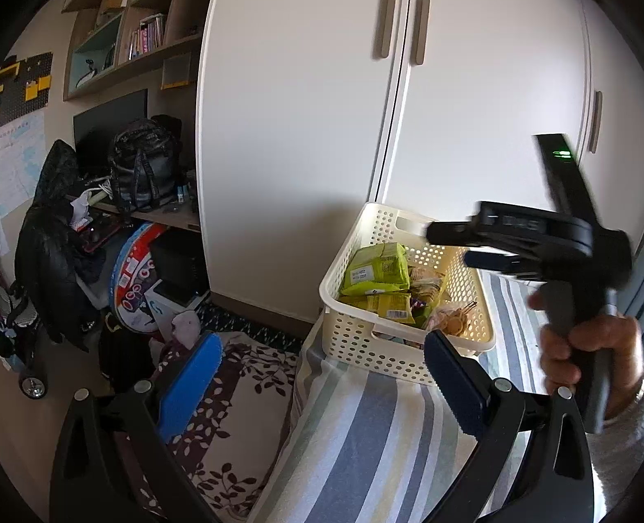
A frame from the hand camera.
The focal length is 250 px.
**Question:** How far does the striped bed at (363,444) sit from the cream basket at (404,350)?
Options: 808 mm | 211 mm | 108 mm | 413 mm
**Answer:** 108 mm

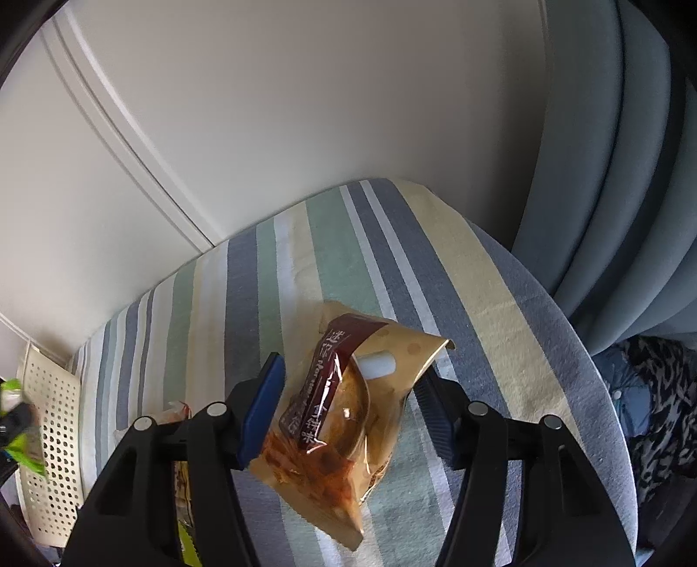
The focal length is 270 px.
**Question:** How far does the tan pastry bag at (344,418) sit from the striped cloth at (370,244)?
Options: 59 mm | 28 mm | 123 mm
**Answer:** 123 mm

